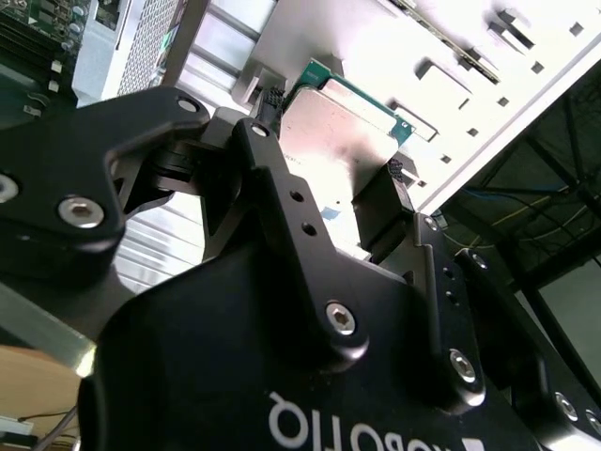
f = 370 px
Input: What is the distance between the camera and point 514,255, in cm? Roughly is fine. Write numbers in words.
Output: One hundred fifty-eight centimetres
Input: What's the camera depth reading for point 566,320, in cm? Roughly is fine. Write numbers in words.
Output: One hundred twenty-four centimetres
Input: I want to know how far point 485,291 is from the camera. Answer in cm. Roughly is fine. Write numbers in words.
Output: Twelve centimetres
Input: Which is the more faraway one, point 462,301 or point 254,121?
Output: Point 254,121
